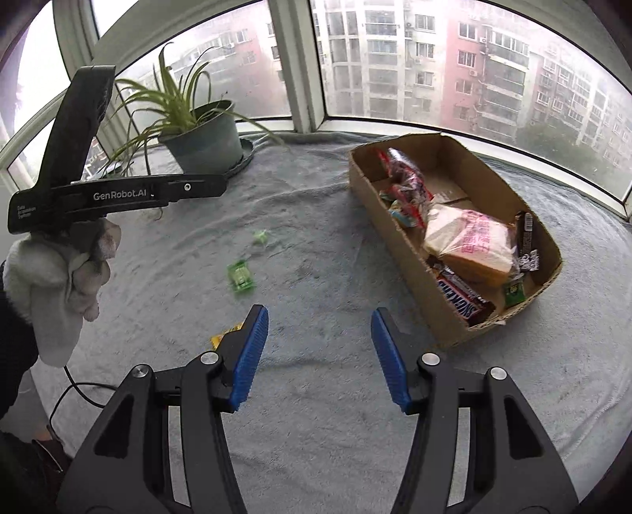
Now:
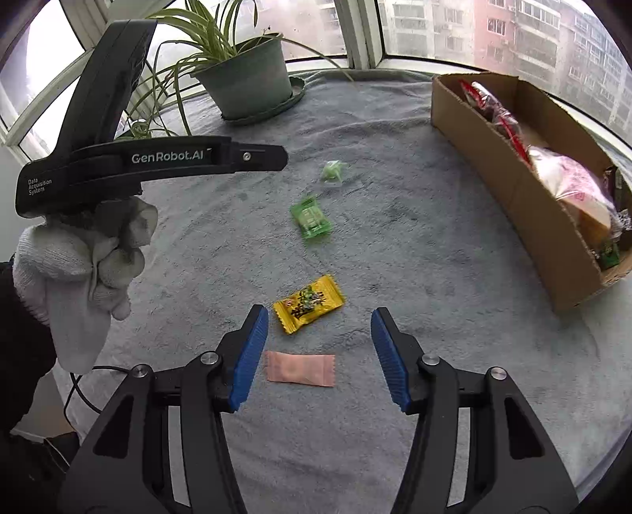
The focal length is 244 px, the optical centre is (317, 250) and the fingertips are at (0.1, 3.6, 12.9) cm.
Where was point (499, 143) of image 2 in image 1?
[385, 214]
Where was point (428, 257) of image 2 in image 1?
[323, 307]
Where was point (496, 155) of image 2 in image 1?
[385, 223]
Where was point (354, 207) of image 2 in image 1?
[273, 268]
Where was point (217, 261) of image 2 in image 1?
[175, 305]
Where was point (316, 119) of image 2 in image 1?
[257, 186]
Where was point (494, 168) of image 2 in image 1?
[386, 232]
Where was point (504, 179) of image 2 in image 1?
[393, 242]
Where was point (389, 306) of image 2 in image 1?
[291, 342]
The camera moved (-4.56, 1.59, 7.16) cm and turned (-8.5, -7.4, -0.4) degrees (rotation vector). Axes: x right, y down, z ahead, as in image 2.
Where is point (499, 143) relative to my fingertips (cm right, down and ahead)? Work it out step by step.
Same point in image 1: (385, 214)
Lens distortion: too large to triangulate
Estimated depth ≈ 13.3 cm
Right of the camera ≈ 13.8 cm
Down from the camera ≈ -8.1 cm
Offset = (right, down, depth) - fingertips = (13.8, -8.1, 13.3) - (0.1, 3.6, 12.9) = (13.7, -11.7, 0.4) cm
Between the fingers? no
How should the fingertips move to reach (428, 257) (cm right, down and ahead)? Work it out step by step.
Same point in image 1: (323, 307)
Lens distortion: too large to triangulate
Estimated depth ≈ 16.7 cm
Right of the camera ≈ 8.2 cm
Down from the camera ≈ 0.5 cm
Offset = (right, down, depth) - fingertips = (8.2, 0.5, 16.7) - (0.1, 3.6, 12.9) = (8.1, -3.1, 3.8) cm
Between the fingers? no
